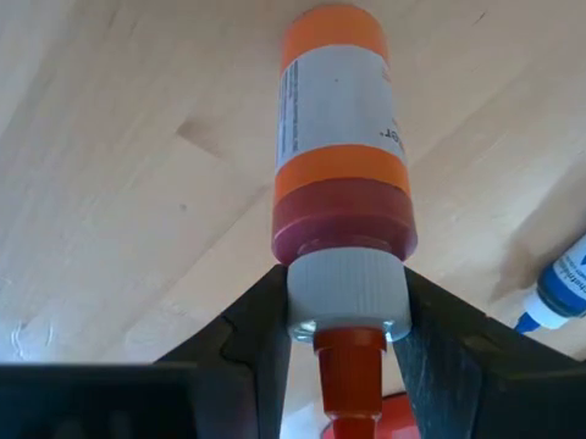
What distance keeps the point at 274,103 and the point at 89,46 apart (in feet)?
0.208

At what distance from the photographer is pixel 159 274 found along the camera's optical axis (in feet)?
0.661

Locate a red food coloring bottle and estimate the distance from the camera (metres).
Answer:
[338, 159], 0.091 metres

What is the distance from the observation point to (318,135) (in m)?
0.095

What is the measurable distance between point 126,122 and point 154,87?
18 millimetres

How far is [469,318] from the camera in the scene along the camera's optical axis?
7.1 centimetres

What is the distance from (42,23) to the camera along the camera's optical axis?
11.7cm

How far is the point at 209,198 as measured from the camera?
174 millimetres

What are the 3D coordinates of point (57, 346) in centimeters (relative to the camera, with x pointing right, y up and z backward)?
(-13.6, -7.4, -22.7)

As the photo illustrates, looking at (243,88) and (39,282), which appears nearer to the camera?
(243,88)

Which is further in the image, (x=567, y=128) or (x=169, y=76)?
(x=567, y=128)

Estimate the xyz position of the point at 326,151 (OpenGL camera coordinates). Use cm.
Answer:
(0.8, 1.6, -9.2)

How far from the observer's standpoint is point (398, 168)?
0.096m

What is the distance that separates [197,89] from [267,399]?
0.105 m

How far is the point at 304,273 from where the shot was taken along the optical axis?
0.086 metres

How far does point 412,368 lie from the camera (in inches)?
3.24

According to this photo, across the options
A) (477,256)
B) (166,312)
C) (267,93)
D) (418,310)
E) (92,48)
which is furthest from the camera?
(477,256)

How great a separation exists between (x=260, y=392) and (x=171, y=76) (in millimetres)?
107
